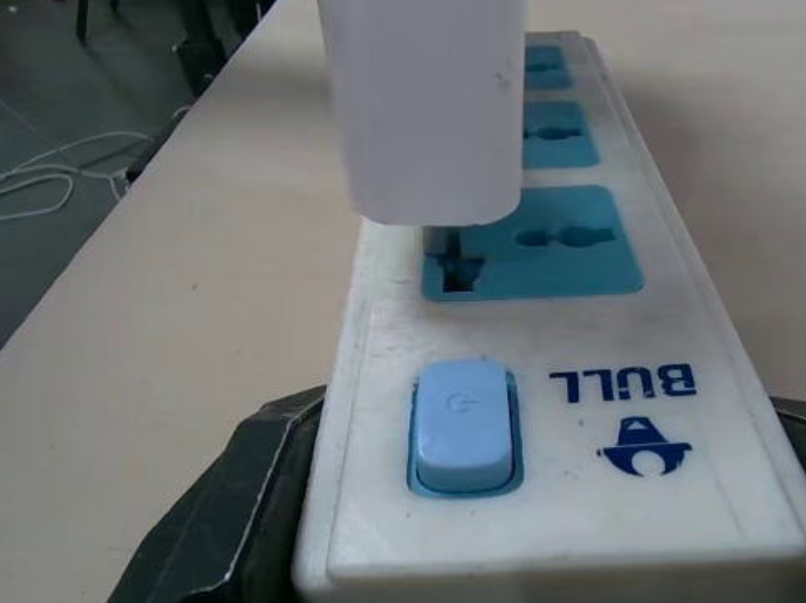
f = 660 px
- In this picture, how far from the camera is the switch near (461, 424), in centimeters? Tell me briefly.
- Seen from the camera, the switch near (461, 424) lies at a depth of 7.0 cm.
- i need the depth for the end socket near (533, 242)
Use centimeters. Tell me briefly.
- The camera is separated from the end socket near (533, 242) by 10.7 cm.
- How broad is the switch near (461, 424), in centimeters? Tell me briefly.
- To grasp the switch near (461, 424), the gripper must open about 1.1 cm.
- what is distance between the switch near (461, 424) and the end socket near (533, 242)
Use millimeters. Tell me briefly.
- distance from the switch near (461, 424) to the end socket near (533, 242) is roughly 46 mm
